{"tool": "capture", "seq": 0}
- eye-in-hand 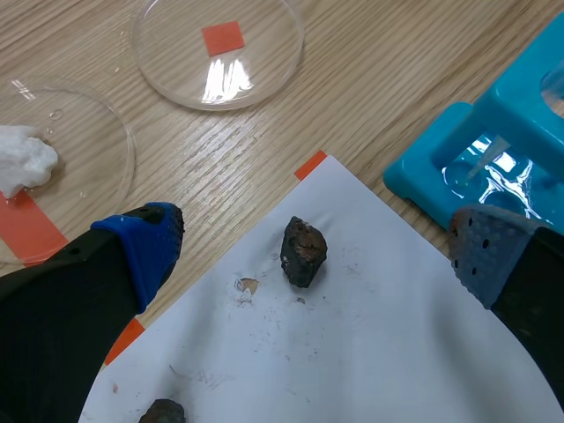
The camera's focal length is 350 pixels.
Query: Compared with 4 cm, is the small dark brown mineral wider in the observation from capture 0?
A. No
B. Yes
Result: A. No
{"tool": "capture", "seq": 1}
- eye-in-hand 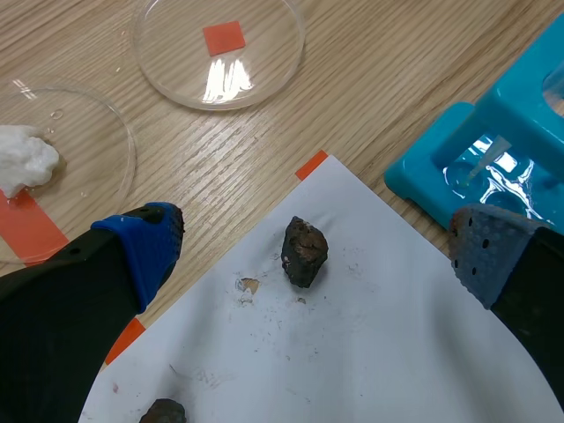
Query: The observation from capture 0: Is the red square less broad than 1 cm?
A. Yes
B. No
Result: B. No
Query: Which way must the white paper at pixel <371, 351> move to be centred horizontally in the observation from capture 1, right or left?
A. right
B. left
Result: B. left
